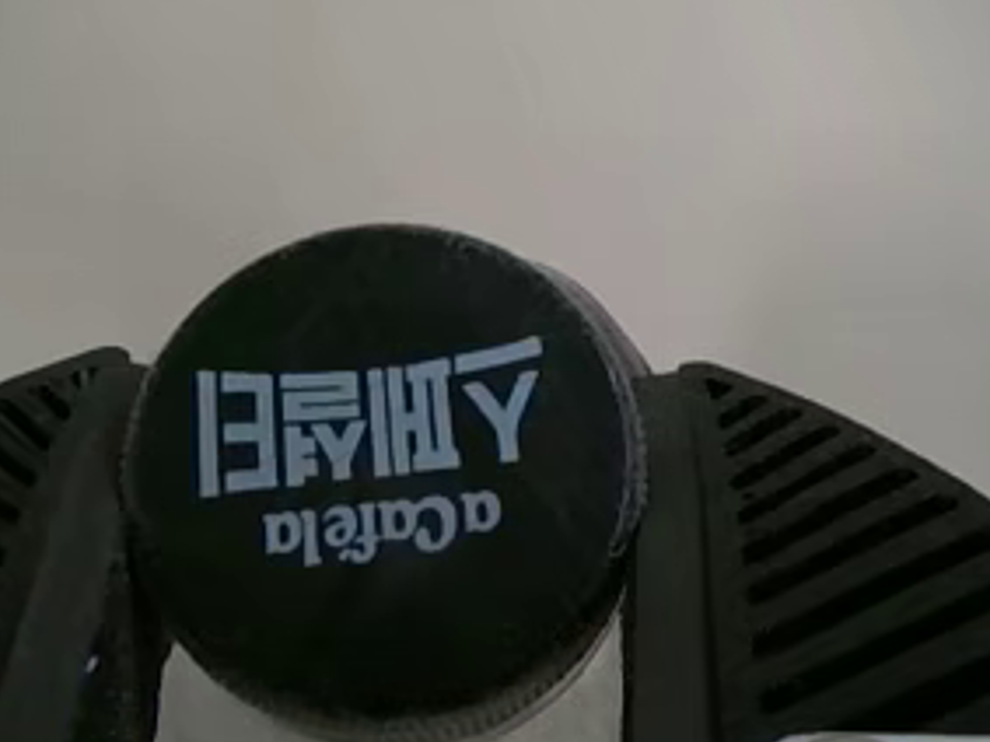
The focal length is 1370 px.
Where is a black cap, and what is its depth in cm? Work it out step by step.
Pixel: (383, 453)
Opposite edges: (133, 418), (629, 542)
Span in pixels = √((629 - 133)² + (542 - 418)²) = 511 px
Physical span ≈ 3.9 cm
Distance = focal length · physical span / span in pixels = 1370 · 3.9 / 511 = 10.5 cm
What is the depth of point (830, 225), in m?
0.336
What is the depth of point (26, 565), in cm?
9.5
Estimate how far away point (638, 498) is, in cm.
10.4
